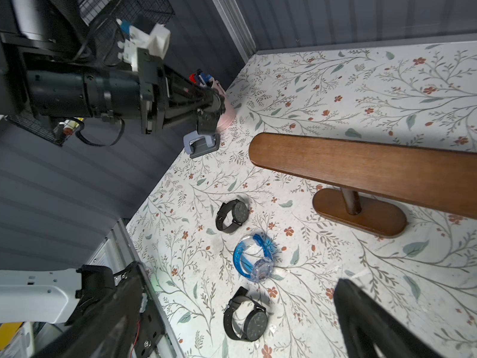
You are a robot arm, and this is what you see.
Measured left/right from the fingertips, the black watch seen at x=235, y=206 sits one centimetre to the left.
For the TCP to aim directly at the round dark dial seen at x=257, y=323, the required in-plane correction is three centimetres to the right and twenty-three centimetres down.
